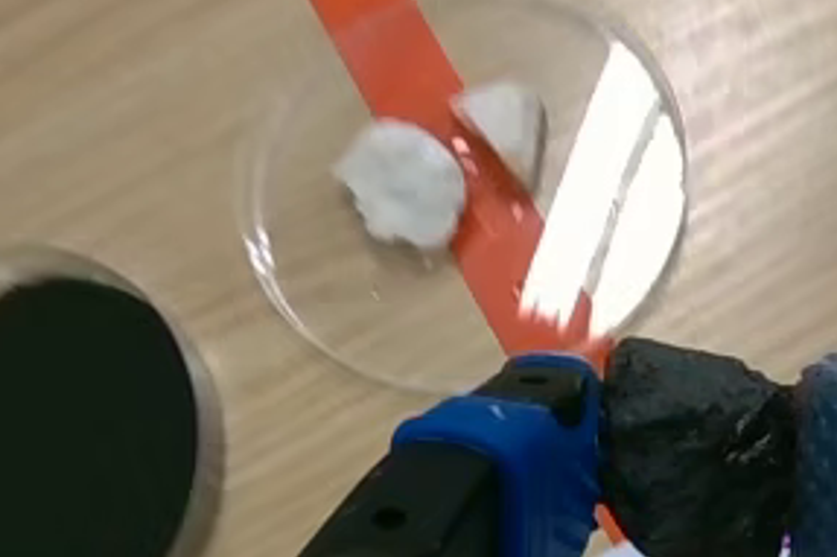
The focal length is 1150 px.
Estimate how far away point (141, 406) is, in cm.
22.8
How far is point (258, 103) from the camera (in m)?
0.247
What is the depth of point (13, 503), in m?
0.227
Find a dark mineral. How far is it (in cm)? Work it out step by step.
Position in the image: (695, 430)
Opposite edges: (603, 461), (791, 478)
Apparent span = sqrt((791 - 603)^2 + (478 - 461)^2) = 189 px
Physical span: about 2.5 cm
Distance = focal length * physical span / apparent span = 1150 * 2.5 / 189 = 15.2 cm
